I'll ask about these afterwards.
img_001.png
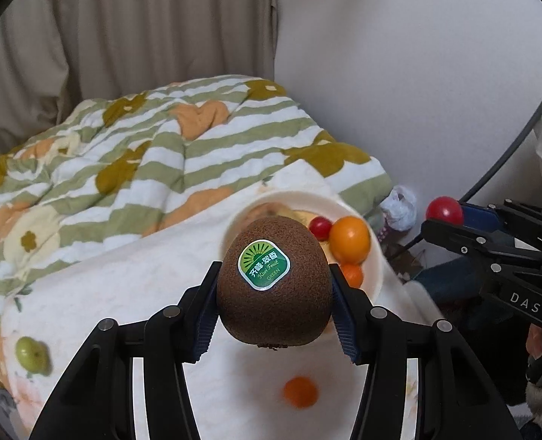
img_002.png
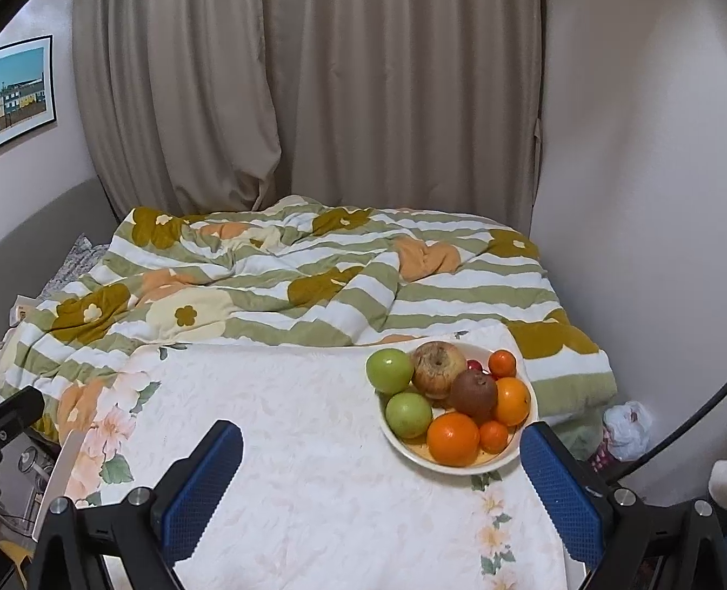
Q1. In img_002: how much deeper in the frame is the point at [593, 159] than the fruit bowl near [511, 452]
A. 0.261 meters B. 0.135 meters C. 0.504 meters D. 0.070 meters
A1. C. 0.504 meters

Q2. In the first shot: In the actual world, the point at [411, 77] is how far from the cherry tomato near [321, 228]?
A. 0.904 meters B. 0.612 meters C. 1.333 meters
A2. B. 0.612 meters

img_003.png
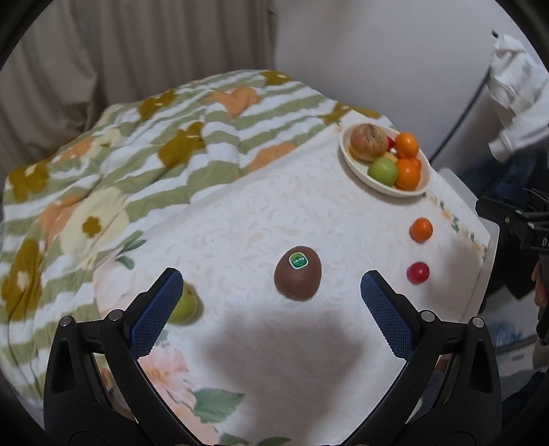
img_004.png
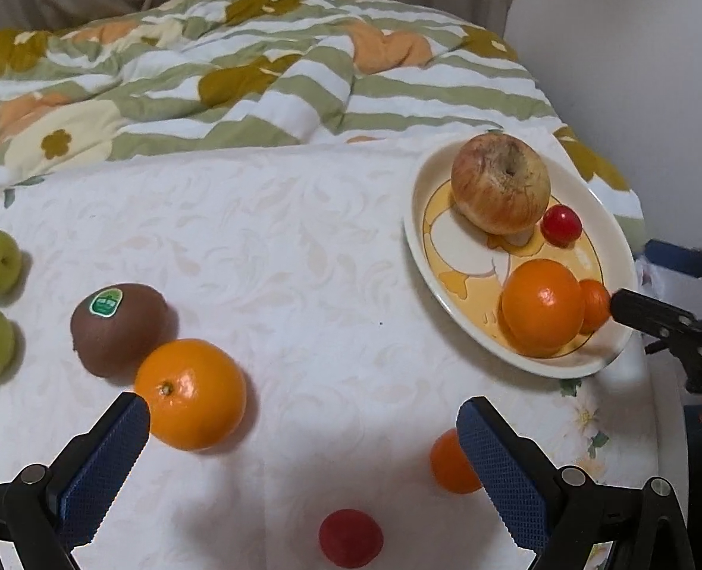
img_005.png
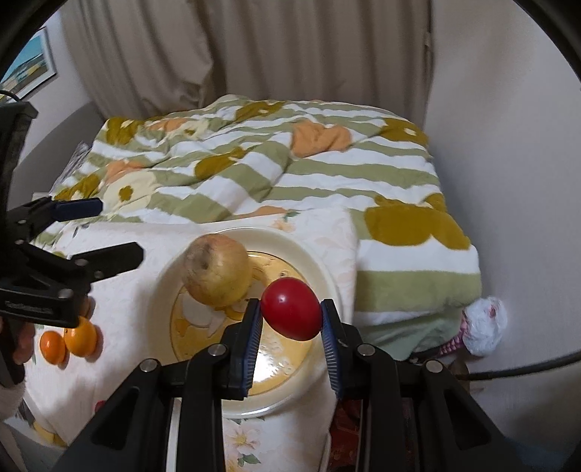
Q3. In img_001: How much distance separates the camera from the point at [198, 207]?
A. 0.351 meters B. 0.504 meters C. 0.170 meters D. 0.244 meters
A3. B. 0.504 meters

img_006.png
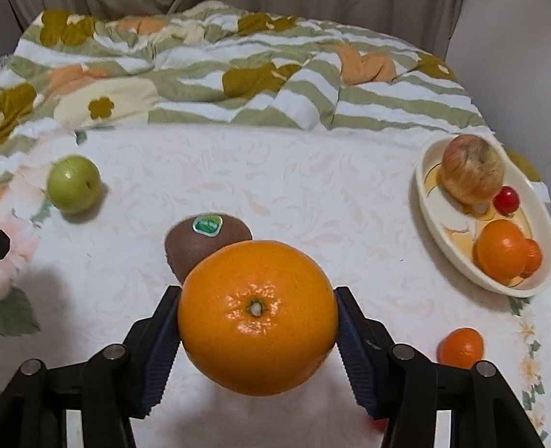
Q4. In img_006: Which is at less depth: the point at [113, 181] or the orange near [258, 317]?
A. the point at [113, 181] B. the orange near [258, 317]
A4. B. the orange near [258, 317]

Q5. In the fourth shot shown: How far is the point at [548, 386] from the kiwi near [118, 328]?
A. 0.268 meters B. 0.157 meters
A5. A. 0.268 meters

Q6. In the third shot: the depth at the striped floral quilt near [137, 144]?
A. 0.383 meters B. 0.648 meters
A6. B. 0.648 meters

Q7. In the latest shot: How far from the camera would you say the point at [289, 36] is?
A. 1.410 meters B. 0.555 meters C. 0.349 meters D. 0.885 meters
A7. D. 0.885 meters

